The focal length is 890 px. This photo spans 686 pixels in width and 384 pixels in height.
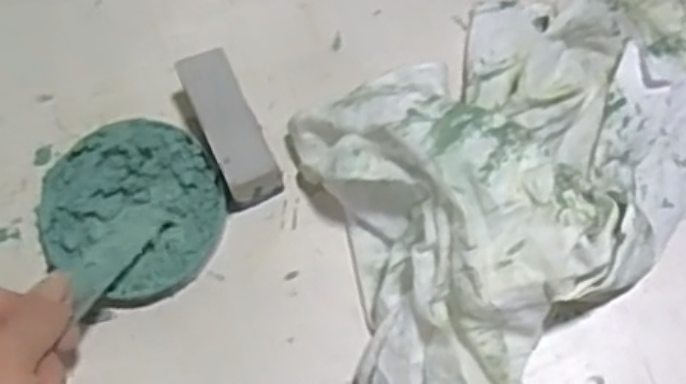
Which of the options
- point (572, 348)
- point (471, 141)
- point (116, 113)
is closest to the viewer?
point (471, 141)

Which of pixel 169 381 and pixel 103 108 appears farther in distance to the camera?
pixel 103 108

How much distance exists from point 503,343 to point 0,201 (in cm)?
24.6

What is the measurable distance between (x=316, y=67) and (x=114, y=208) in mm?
118

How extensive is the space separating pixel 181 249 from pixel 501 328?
148 mm

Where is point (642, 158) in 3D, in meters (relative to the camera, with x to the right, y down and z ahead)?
(0.136, -0.015, 0.399)

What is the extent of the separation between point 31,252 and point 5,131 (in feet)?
0.22

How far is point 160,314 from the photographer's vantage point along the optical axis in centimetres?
40.4

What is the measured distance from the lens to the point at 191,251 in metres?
0.40

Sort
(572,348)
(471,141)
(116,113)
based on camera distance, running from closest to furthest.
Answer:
(471,141) → (572,348) → (116,113)

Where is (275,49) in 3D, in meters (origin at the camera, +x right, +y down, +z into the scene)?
(-0.034, -0.071, 0.442)

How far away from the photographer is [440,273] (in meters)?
0.36

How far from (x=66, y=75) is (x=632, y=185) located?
0.921 feet

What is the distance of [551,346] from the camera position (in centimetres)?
38.6

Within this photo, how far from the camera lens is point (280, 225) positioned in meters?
0.41

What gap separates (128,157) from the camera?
1.352 ft

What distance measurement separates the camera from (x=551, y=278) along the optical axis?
335 mm

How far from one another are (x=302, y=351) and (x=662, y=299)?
0.531ft

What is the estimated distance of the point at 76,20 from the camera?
0.46m

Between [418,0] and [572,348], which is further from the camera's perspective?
[418,0]

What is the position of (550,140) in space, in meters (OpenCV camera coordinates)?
(0.092, -0.023, 0.391)

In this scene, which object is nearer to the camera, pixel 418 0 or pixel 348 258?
pixel 348 258

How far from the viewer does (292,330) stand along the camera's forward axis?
1.304ft
